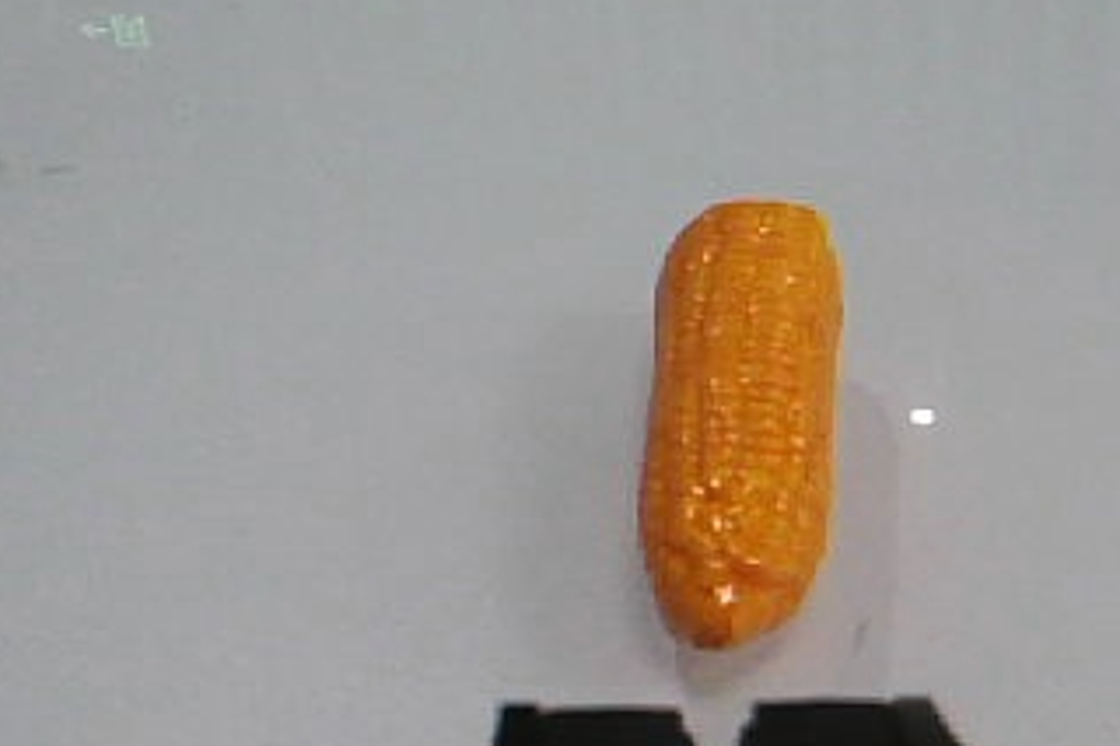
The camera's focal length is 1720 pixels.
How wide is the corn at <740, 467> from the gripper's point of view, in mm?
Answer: Roughly 37 mm.
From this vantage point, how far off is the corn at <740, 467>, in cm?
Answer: Maybe 34.0 cm.
